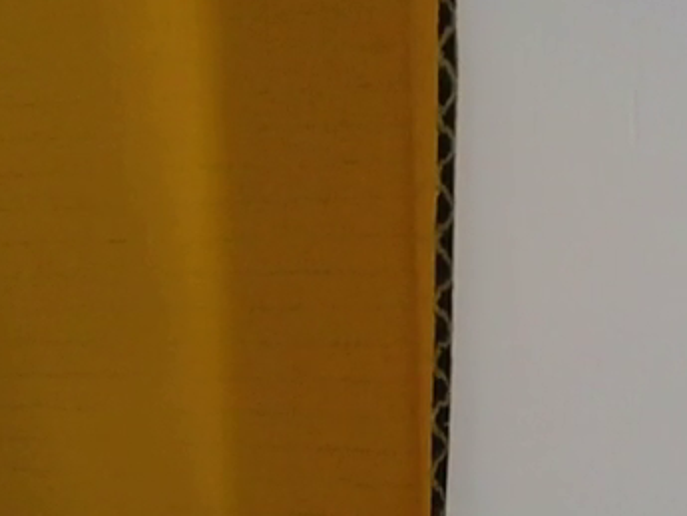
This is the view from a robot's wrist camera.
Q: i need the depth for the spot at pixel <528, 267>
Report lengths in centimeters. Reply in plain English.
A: Looking through the camera, the spot at pixel <528, 267> is about 45.5 centimeters away.
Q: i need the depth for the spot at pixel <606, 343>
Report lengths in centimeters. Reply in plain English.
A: Looking through the camera, the spot at pixel <606, 343> is about 43.9 centimeters away.
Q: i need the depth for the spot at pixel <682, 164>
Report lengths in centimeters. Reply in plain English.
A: Looking through the camera, the spot at pixel <682, 164> is about 40.5 centimeters away.
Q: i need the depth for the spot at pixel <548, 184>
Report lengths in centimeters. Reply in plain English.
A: Looking through the camera, the spot at pixel <548, 184> is about 44.0 centimeters away.
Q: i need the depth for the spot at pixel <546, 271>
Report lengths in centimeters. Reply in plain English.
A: Looking through the camera, the spot at pixel <546, 271> is about 44.9 centimeters away.
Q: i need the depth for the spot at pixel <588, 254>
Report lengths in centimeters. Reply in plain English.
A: Looking through the camera, the spot at pixel <588, 254> is about 43.6 centimeters away.
